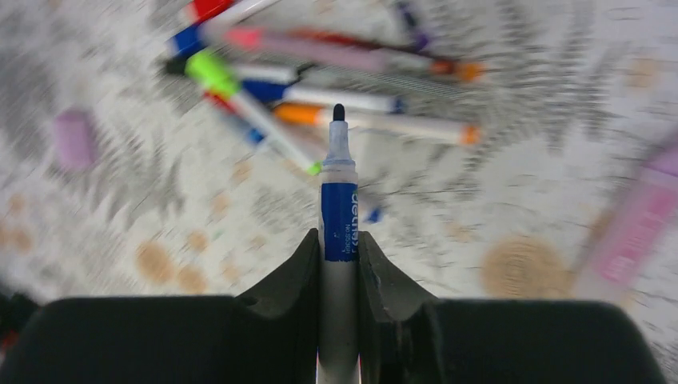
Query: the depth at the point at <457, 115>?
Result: 20 centimeters.
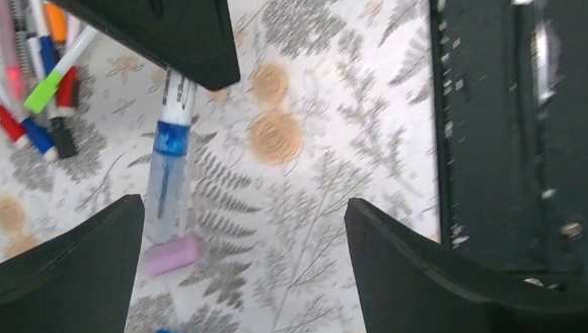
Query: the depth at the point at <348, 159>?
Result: 33 centimeters.
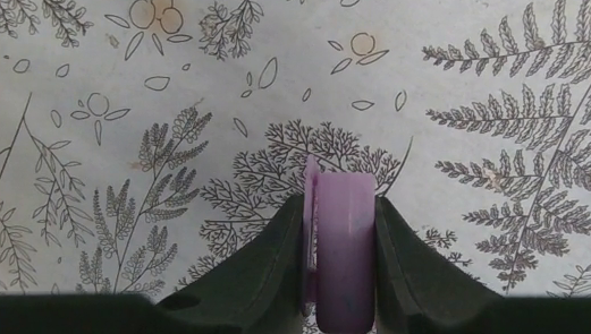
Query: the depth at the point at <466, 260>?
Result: 17 centimeters.
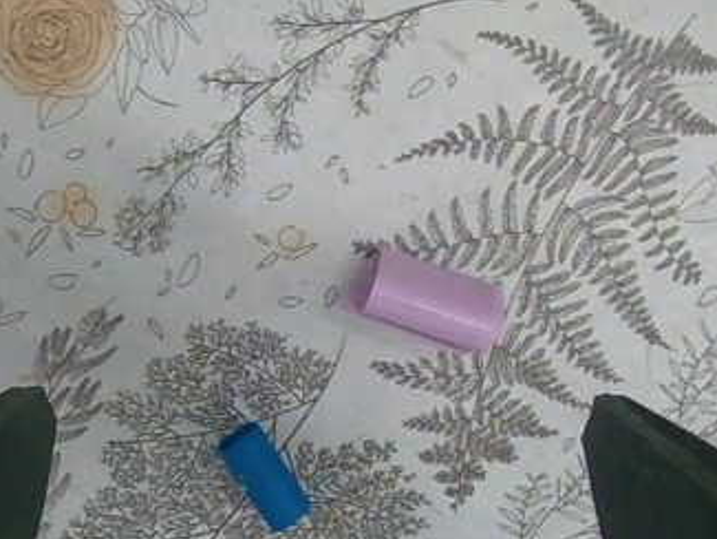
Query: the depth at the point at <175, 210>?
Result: 28 centimeters.
